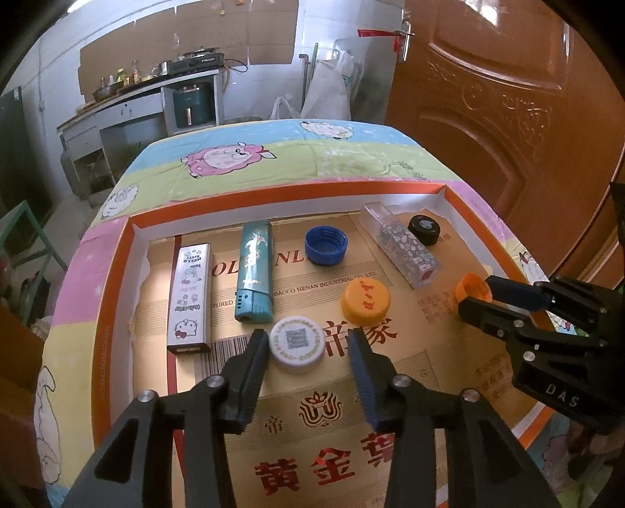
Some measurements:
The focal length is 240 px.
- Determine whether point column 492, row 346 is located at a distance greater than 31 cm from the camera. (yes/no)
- no
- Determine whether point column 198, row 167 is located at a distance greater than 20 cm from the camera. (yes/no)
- yes
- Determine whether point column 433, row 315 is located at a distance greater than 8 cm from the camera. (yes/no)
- yes
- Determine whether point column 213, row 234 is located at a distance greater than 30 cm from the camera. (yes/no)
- no
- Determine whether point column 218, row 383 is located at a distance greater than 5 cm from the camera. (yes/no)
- yes
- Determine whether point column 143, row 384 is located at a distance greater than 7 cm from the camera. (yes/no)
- yes
